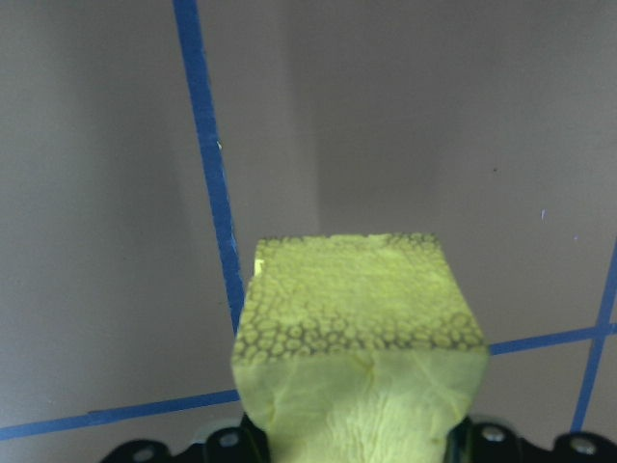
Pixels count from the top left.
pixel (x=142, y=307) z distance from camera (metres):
0.243
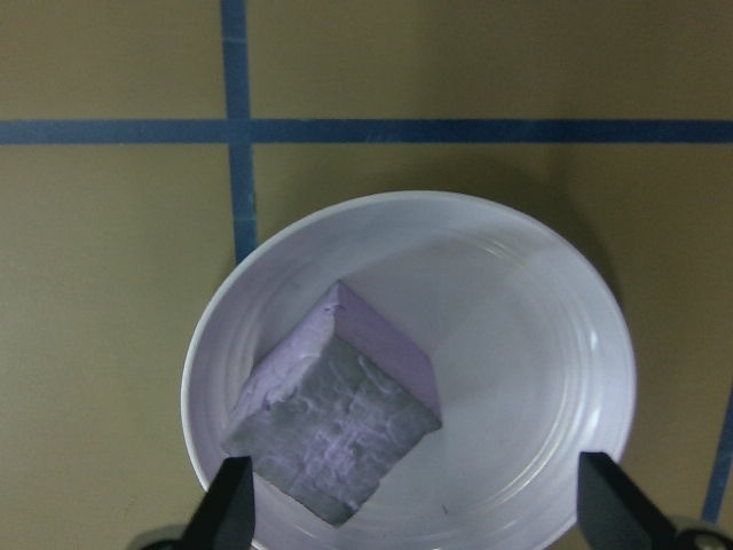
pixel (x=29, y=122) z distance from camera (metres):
0.228
